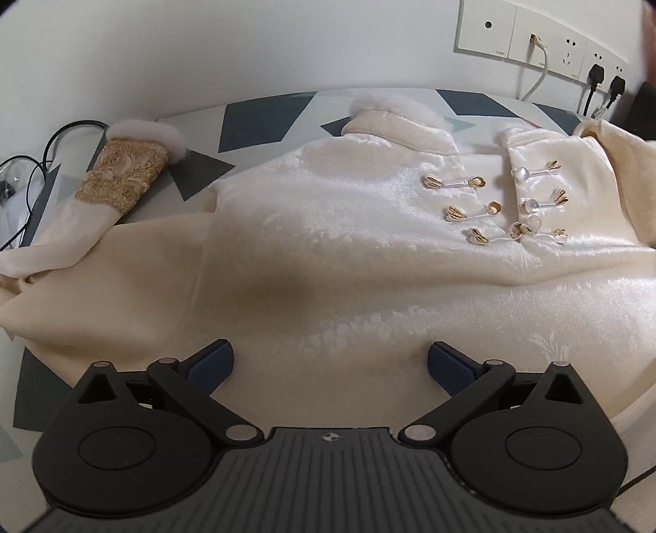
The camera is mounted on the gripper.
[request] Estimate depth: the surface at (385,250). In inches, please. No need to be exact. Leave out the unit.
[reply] 6
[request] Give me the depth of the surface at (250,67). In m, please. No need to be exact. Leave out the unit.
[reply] 0.29
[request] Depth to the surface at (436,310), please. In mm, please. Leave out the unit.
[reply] 149
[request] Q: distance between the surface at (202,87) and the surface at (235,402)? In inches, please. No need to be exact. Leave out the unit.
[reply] 14
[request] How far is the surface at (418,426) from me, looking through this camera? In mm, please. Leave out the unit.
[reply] 63
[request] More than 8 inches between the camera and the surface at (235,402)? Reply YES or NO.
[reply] NO
